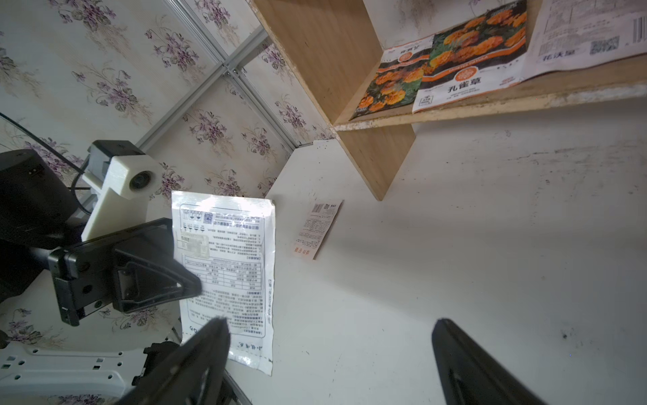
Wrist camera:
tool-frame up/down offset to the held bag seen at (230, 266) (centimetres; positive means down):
4.9
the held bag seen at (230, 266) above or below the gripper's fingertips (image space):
above
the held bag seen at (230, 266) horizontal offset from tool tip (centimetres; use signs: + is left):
8.5
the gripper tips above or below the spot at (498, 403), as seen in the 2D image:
above
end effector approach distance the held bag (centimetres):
9.2
